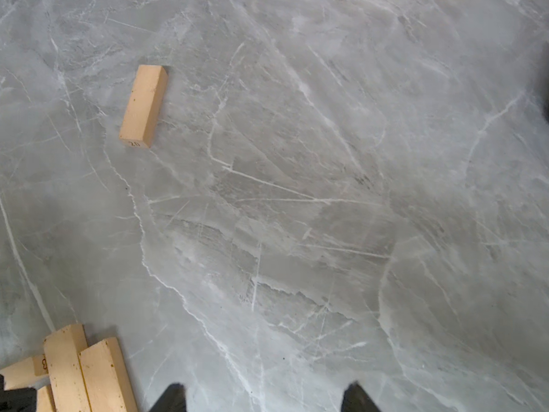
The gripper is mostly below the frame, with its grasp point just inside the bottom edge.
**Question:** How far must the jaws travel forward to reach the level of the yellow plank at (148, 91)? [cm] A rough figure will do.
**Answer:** roughly 25 centimetres

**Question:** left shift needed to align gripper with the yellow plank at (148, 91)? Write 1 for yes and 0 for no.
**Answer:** 1

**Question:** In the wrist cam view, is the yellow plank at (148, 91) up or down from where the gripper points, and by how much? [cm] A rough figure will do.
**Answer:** 6 centimetres up

